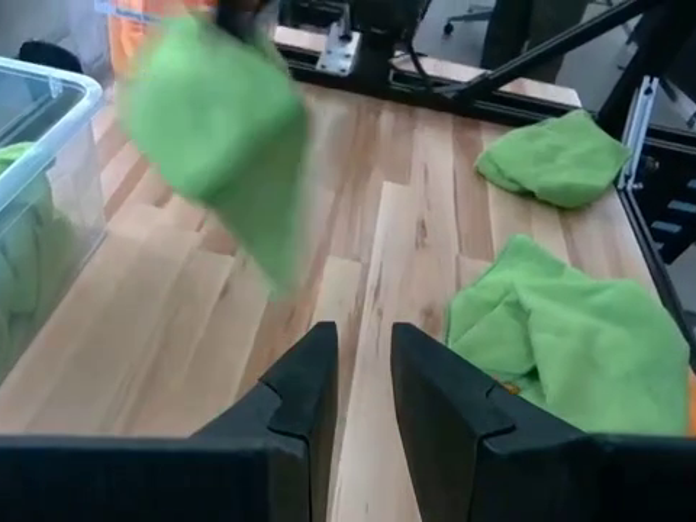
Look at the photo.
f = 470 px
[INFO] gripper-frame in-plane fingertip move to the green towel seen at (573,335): right: 0.188 meters, down: 0.126 meters
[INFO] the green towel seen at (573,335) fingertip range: 0.329 meters
